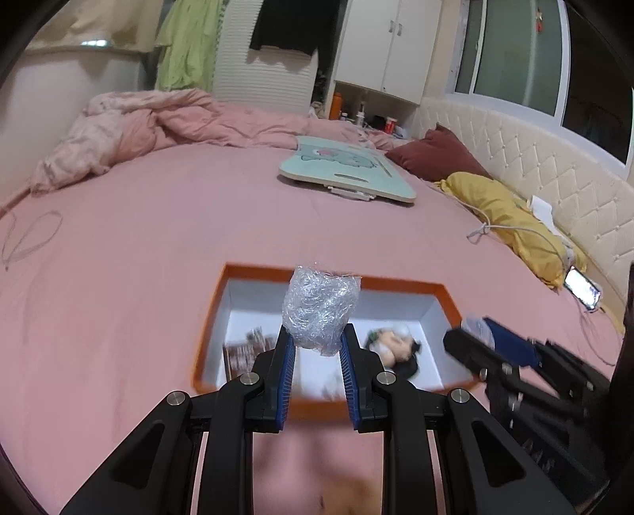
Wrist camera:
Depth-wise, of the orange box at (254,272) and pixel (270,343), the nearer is pixel (270,343).
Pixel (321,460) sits 15.3 centimeters from the camera.
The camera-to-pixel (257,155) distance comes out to 76.1 centimeters.
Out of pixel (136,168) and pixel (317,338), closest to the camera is pixel (317,338).
